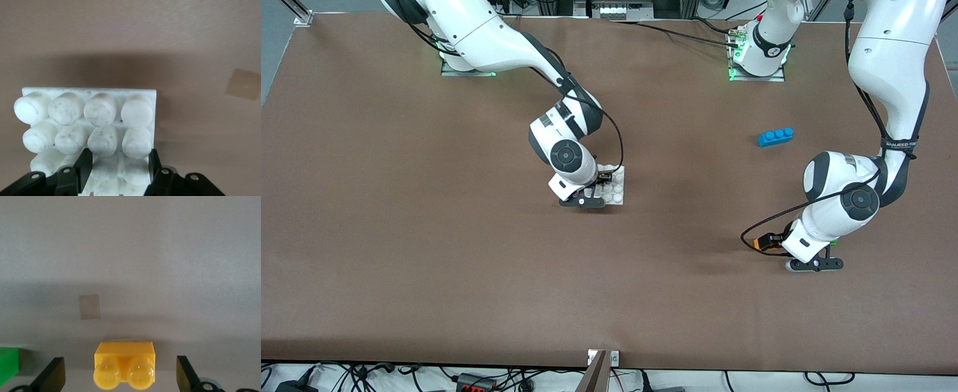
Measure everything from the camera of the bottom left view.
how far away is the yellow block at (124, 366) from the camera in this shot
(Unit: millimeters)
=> 195 mm
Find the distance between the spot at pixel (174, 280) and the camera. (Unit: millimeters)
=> 227 mm
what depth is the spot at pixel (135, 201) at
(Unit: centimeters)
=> 22.0 cm
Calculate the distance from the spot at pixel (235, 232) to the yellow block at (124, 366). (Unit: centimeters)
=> 20.0 cm
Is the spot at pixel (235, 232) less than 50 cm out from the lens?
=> yes
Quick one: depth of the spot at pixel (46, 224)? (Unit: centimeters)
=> 22.3 cm
